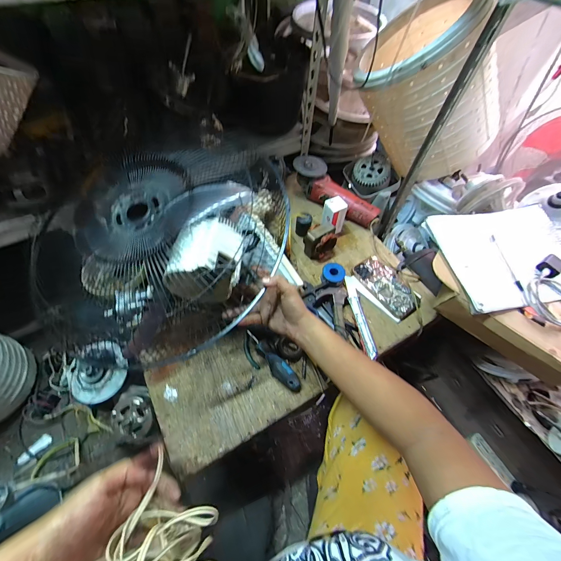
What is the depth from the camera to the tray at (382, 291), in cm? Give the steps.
Opposite edges: (362, 261), (413, 312)
True size across the line of sight ≈ 17.3 cm
Size in the image = √((413 - 362)² + (312 - 261)²) = 72 px
Focal length ≈ 270 px
Depth = focal length × true size / size in the image = 270 × 17.3 / 72 = 64.9 cm
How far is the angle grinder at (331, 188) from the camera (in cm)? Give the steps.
Opposite edges: (294, 160), (370, 226)
True size across the line of sight ≈ 28.6 cm
Size in the image = √((370 - 294)² + (226 - 160)²) = 101 px
Depth = focal length × true size / size in the image = 270 × 28.6 / 101 = 76.5 cm
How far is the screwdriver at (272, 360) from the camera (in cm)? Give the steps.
Opposite edges: (247, 334), (301, 389)
True size across the line of sight ≈ 15.4 cm
Size in the image = √((301 - 247)² + (389 - 334)²) = 77 px
Depth = focal length × true size / size in the image = 270 × 15.4 / 77 = 54.0 cm
